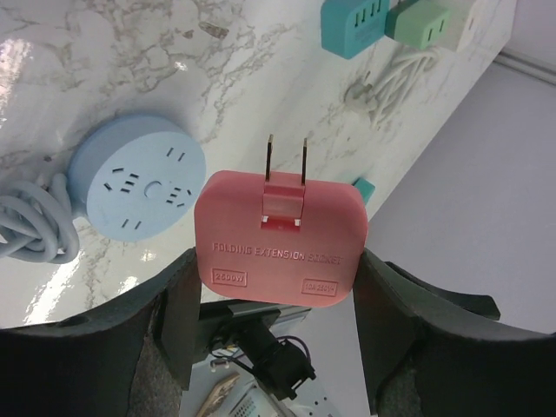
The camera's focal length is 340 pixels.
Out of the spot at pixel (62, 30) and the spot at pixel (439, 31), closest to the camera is the spot at pixel (62, 30).
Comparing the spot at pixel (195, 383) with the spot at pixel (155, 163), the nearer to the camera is the spot at pixel (155, 163).
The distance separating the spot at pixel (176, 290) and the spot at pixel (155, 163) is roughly 17.2 centimetres.
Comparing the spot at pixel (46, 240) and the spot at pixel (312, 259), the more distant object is the spot at pixel (46, 240).
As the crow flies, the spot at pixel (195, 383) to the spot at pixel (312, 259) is 65.8 centimetres.
